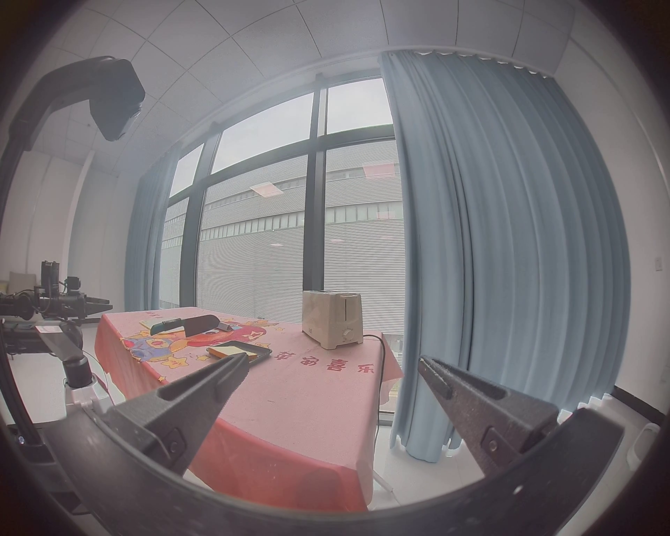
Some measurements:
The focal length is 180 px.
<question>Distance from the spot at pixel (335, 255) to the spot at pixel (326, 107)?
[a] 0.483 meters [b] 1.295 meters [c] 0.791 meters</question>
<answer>b</answer>
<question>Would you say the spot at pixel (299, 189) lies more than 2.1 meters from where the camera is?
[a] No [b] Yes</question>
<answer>a</answer>
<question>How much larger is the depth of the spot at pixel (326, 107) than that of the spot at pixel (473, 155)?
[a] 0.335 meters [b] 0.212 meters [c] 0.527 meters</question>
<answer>c</answer>
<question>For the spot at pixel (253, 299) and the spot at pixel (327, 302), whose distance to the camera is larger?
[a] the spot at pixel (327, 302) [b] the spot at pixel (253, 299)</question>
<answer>b</answer>
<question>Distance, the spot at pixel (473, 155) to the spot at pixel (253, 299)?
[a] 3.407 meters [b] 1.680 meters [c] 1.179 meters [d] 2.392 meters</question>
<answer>b</answer>
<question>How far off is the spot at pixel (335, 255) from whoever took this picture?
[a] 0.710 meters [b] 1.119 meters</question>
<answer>b</answer>
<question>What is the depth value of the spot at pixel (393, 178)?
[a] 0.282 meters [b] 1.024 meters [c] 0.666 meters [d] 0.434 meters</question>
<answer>b</answer>
